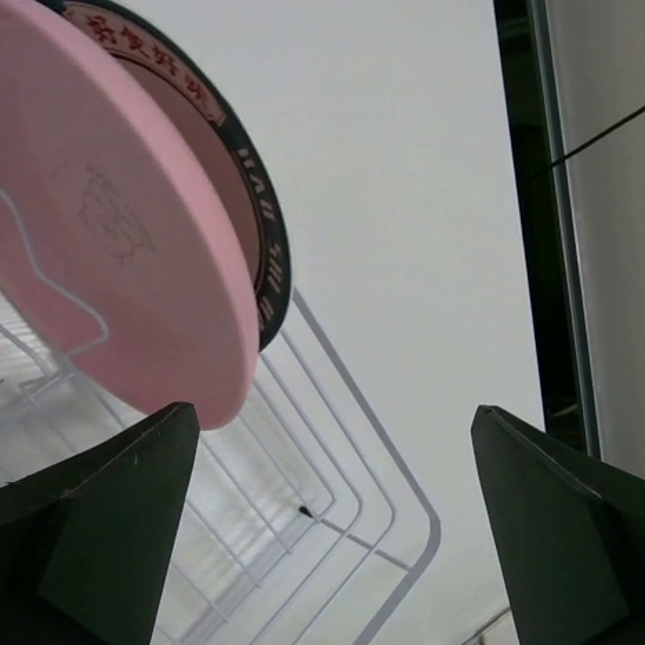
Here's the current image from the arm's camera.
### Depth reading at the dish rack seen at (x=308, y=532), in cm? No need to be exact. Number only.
42

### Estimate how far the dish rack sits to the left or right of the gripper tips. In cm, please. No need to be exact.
left by 2

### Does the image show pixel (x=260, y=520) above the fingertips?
no

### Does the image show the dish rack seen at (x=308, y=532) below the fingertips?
yes

